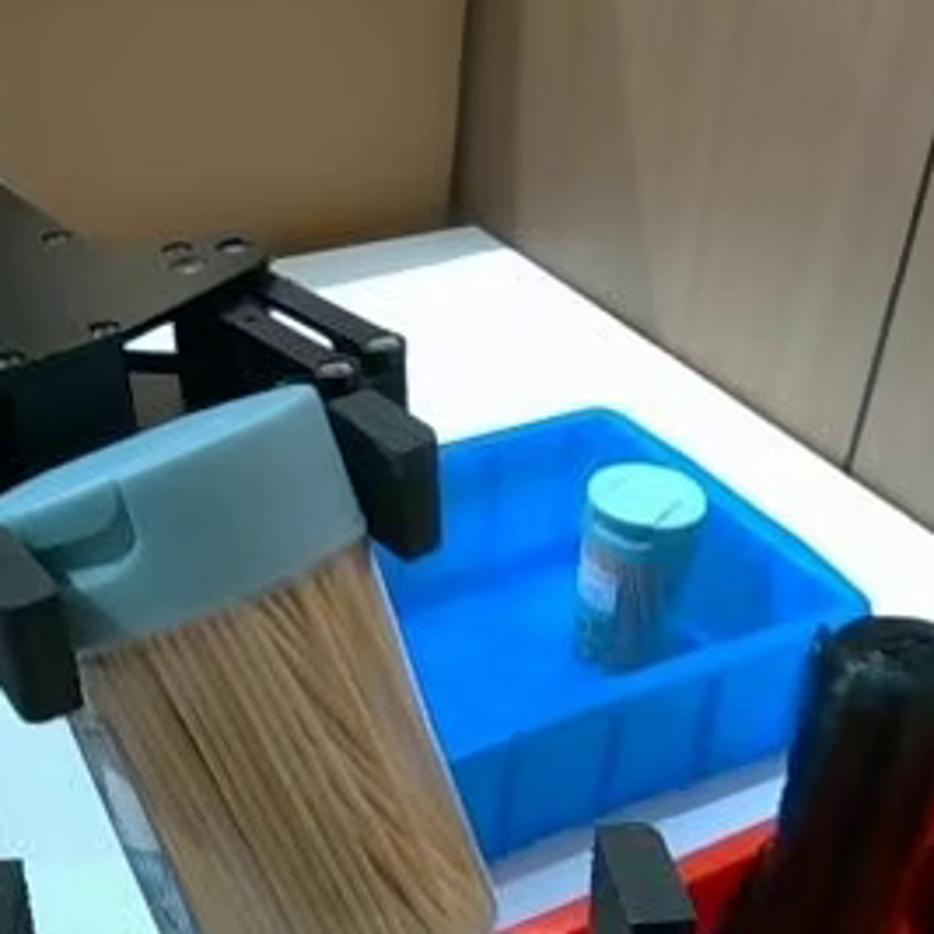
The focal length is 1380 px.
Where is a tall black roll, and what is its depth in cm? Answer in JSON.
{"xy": [890, 680], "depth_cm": 35.4}
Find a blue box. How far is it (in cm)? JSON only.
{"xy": [554, 739], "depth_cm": 48.6}
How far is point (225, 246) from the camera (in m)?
0.24
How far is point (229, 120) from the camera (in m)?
0.91
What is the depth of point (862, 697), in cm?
35.7
